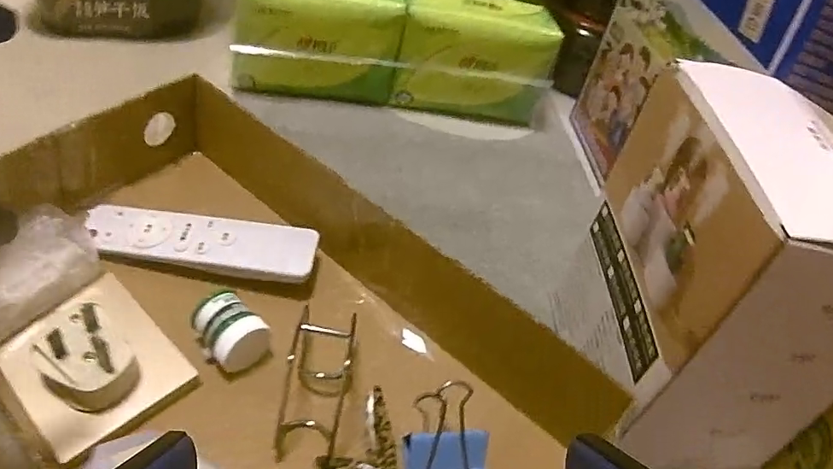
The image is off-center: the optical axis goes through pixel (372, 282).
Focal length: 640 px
- in camera coordinates (x right, y down, z forward), what is the position of the white remote? use cm.
= -10.4, -2.7, 36.2
- Camera-frame coordinates of the blue binder clip (x right, y down, z forward), in cm?
= 3.0, 8.2, 31.0
- Using the camera axes x right, y down, z forward, what are the x, y, z coordinates of the white plug in cm?
= -14.1, 3.6, 28.1
- Along the camera axes (x right, y down, z forward), how far is the green-and-white bottle from the camera in each direction? Give signed values in cm.
= -7.7, 2.1, 31.3
